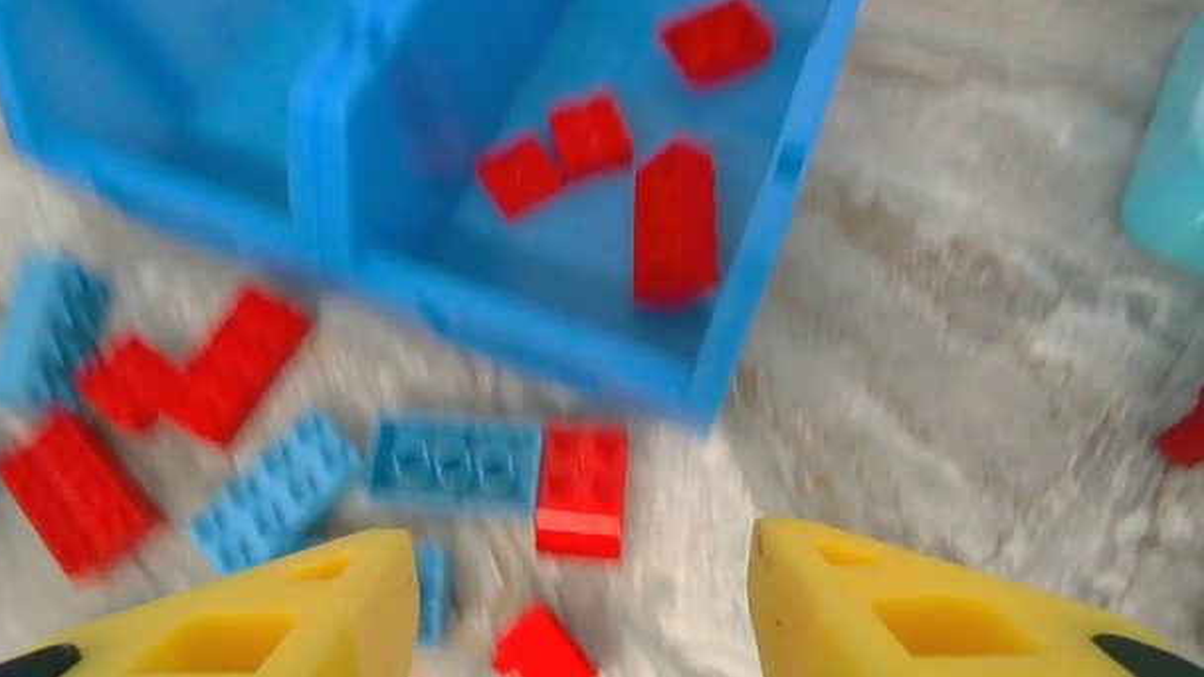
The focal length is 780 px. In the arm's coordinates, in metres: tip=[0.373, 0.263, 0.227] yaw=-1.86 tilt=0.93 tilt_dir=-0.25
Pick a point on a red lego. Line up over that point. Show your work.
Red lego: pixel (537, 650)
Going straight down, the gripper lands at: (622, 636)
Gap right in the image ≈ -0.027 m
Gap up in the image ≈ -0.004 m
Image right, in the arm's axes = (cos(yaw), sin(yaw)) = (cos(-1.86), sin(-1.86)) = (-0.285, -0.958)
Image up, in the arm's axes = (-sin(yaw), cos(yaw)) = (0.958, -0.285)
Move = gap right × image right + gap up × image up = -0.027 × (-0.285, -0.958) + (-0.004) × (0.958, -0.285) = (0.004, 0.027) m
Goal = tip + move = (0.373, 0.263) + (0.004, 0.027) = (0.377, 0.290) m
Length of the move = √(0.004² + 0.027²) = 0.027 m
Lined up to begin with (within 0.02 m)? 0.027 ≥ 0.02, so no
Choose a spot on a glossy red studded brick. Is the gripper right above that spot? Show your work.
Glossy red studded brick: pixel (585, 458)
Going straight down, the gripper lands at: (622, 636)
Gap right in the image ≈ -0.010 m
Gap up in the image ≈ 0.060 m
Image right, in the arm's axes = (cos(yaw), sin(yaw)) = (cos(-1.86), sin(-1.86)) = (-0.285, -0.958)
Image up, in the arm's axes = (-sin(yaw), cos(yaw)) = (0.958, -0.285)
Move = gap right × image right + gap up × image up = -0.010 × (-0.285, -0.958) + 0.060 × (0.958, -0.285) = (0.060, -0.008) m
Goal = tip + move = (0.373, 0.263) + (0.060, -0.008) = (0.433, 0.255) m
Length of the move = √(0.060² + (-0.008)²) = 0.061 m
Lined up (within 0.02 m)? 0.061 ≥ 0.02, so no
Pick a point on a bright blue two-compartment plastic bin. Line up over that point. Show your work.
Bright blue two-compartment plastic bin: pixel (268, 32)
Going straight down, the gripper lands at: (622, 636)
Gap right in the image ≈ -0.173 m
Gap up in the image ≈ 0.293 m
Image right, in the arm's axes = (cos(yaw), sin(yaw)) = (cos(-1.86), sin(-1.86)) = (-0.285, -0.958)
Image up, in the arm's axes = (-sin(yaw), cos(yaw)) = (0.958, -0.285)
Move = gap right × image right + gap up × image up = -0.173 × (-0.285, -0.958) + 0.293 × (0.958, -0.285) = (0.330, 0.082) m
Goal = tip + move = (0.373, 0.263) + (0.330, 0.082) = (0.703, 0.345) m
Length of the move = √(0.330² + 0.082²) = 0.340 m
Lined up to begin with (within 0.02 m)? 0.340 ≥ 0.02, so no
